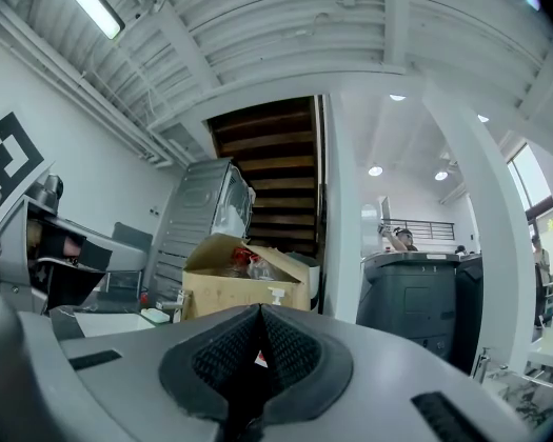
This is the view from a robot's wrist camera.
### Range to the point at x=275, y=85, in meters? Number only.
1.119

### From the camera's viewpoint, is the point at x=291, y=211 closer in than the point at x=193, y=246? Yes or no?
No

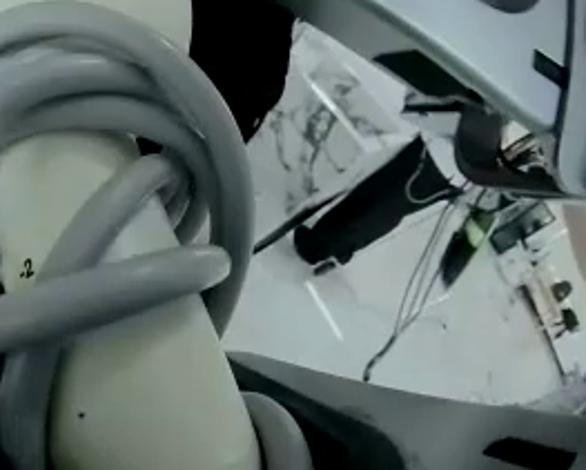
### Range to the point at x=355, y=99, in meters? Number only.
1.010

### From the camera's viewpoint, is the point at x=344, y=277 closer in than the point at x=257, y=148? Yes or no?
No

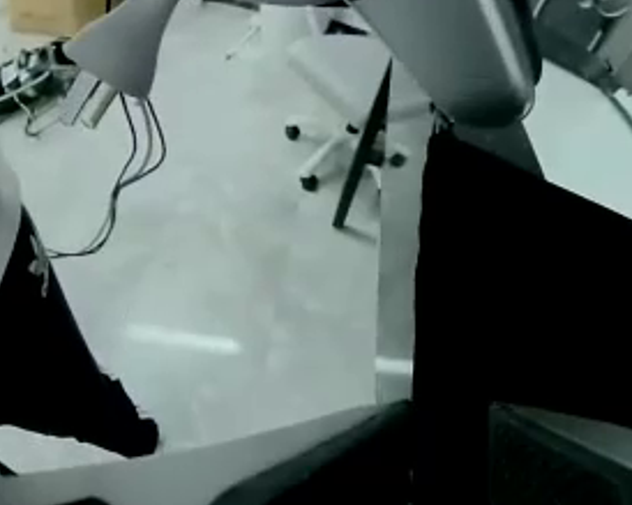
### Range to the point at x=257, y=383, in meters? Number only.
0.983

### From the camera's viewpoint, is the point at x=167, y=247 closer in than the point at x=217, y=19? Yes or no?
Yes

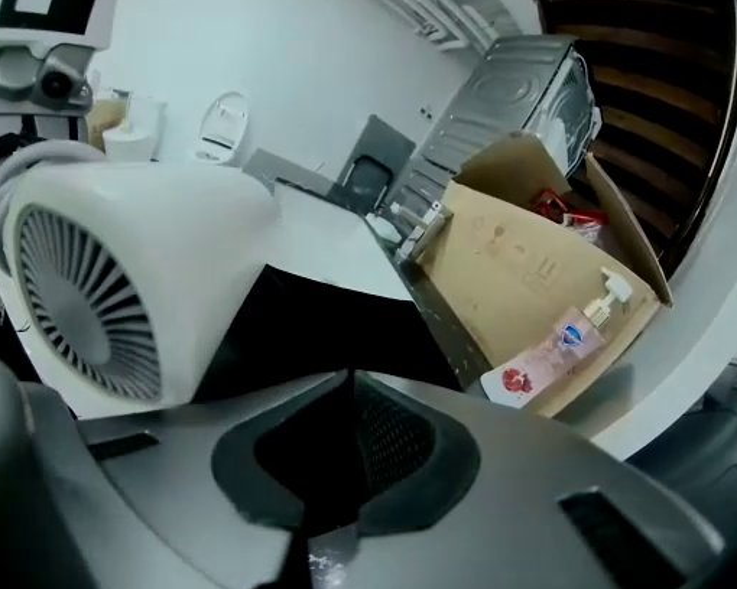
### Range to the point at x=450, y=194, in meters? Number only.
0.521

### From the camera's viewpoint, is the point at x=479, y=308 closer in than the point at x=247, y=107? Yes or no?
Yes

